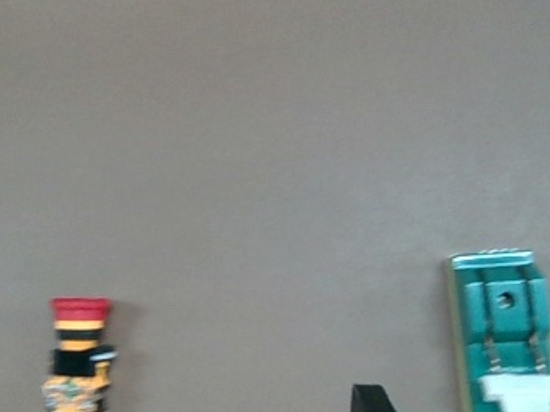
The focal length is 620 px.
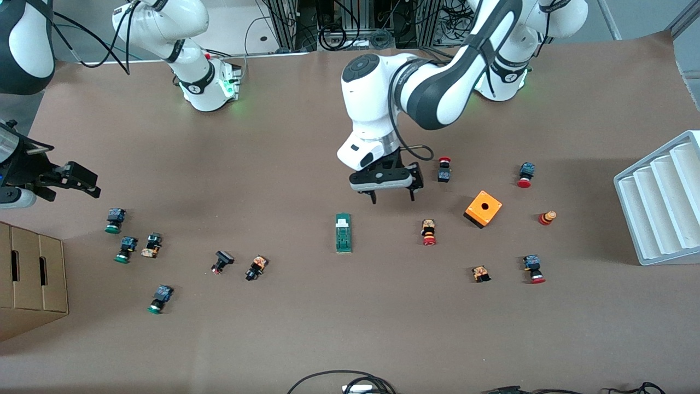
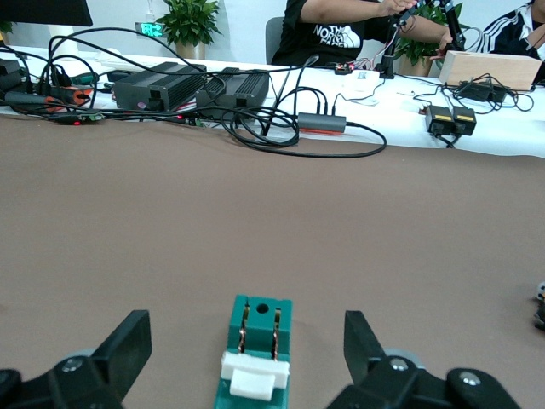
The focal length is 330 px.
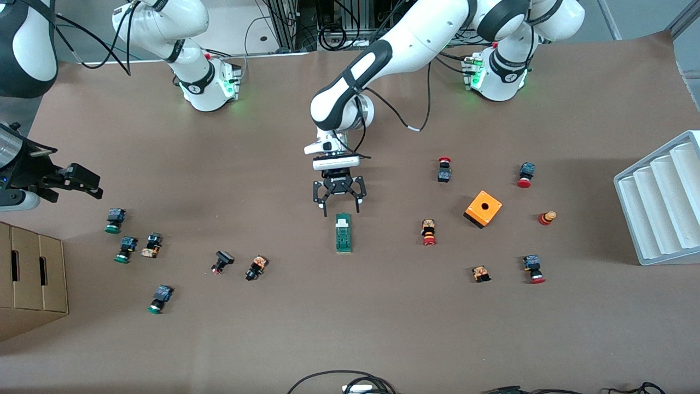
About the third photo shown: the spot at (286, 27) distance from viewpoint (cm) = 154.2
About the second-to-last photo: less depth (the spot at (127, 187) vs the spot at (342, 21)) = spot at (127, 187)
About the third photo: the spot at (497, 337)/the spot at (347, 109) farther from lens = spot at (347, 109)
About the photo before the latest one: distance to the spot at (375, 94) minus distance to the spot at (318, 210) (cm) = 50.9
